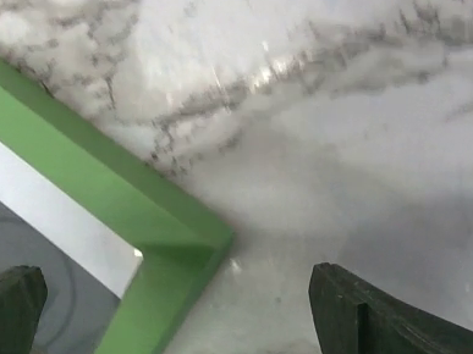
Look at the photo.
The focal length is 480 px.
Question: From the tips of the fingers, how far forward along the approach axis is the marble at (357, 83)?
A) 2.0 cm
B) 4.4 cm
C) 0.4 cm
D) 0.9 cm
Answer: B)

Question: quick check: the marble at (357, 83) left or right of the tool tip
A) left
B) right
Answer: B)

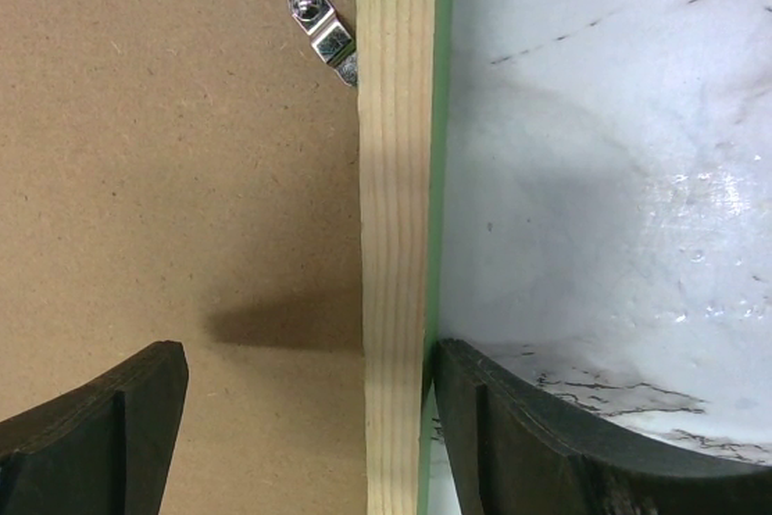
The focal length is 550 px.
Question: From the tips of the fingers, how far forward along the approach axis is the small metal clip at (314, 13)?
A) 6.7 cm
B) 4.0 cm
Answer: B)

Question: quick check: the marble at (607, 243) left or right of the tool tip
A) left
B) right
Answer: B)

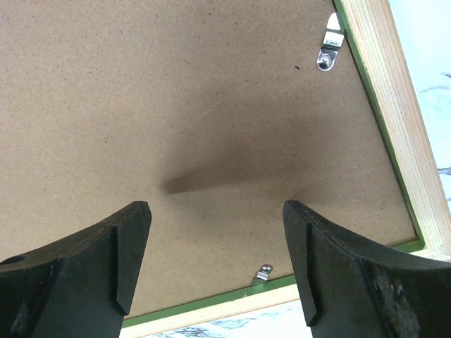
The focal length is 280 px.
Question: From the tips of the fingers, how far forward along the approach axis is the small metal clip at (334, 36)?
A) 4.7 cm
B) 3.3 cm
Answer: A)

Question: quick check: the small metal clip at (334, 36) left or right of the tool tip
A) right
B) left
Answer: A)

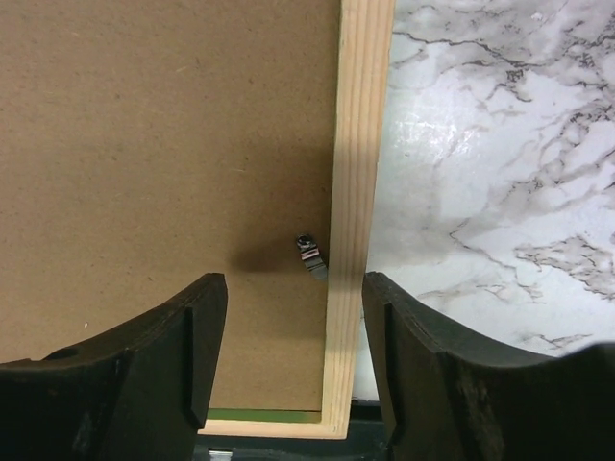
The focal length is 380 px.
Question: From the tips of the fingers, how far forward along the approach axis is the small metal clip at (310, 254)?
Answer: 1.6 cm

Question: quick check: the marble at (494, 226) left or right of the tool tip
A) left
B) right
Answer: B)

